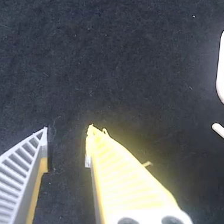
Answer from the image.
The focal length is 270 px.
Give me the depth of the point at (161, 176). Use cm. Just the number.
19.9
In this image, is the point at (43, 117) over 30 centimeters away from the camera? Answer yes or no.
No
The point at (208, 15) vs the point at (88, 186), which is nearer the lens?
point at (88, 186)
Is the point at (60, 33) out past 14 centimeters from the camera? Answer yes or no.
Yes
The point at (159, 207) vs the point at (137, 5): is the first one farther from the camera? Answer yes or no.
No
